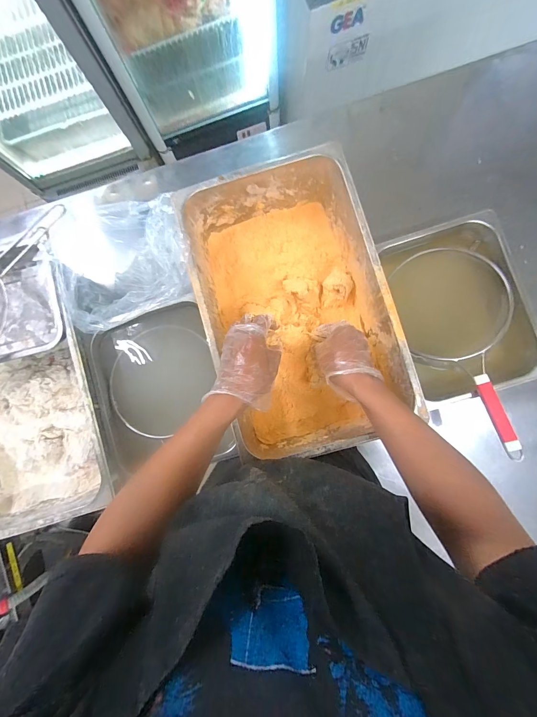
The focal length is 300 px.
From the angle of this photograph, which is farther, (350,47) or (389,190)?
(350,47)

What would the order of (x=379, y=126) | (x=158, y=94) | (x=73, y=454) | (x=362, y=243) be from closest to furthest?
(x=362, y=243) → (x=73, y=454) → (x=379, y=126) → (x=158, y=94)

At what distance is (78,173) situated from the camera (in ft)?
4.24

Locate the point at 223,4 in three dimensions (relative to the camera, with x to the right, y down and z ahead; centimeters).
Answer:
(-13.6, -106.6, 91.2)

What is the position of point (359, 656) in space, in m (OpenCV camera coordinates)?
(0.056, 0.182, 0.185)

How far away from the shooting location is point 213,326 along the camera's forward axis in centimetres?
55.0

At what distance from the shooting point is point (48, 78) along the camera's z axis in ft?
3.41

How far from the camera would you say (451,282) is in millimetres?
625

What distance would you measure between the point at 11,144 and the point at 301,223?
124.3cm

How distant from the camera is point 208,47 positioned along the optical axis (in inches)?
39.21

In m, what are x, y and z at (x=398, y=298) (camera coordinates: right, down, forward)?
(0.310, -0.143, 0.719)

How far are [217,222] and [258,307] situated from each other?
0.20 m

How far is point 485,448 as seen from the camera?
25.02 inches

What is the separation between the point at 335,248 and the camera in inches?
26.46

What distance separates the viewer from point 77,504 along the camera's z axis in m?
0.55

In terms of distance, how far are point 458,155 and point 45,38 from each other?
1321mm

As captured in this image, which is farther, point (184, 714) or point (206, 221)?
point (206, 221)

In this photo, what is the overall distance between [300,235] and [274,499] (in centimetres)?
54.7

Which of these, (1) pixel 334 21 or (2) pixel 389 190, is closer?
(2) pixel 389 190

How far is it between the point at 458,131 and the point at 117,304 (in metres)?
0.84

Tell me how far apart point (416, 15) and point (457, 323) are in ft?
4.40

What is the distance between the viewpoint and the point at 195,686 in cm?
18.0

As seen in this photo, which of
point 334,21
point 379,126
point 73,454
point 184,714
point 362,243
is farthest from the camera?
point 334,21
